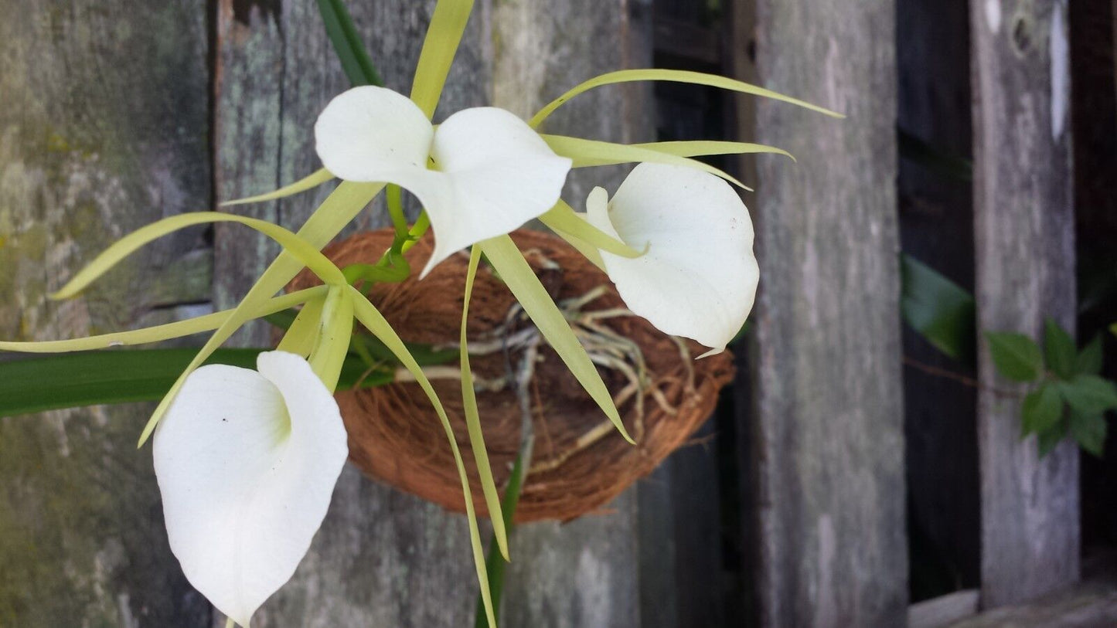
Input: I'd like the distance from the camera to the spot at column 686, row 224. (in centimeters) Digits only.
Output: 25.0
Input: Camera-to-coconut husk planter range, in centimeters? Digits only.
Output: 46.7
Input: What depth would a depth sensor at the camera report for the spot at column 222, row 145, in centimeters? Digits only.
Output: 56.3
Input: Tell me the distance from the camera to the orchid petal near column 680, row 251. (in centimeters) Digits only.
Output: 24.7
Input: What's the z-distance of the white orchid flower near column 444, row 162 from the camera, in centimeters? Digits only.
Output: 21.6
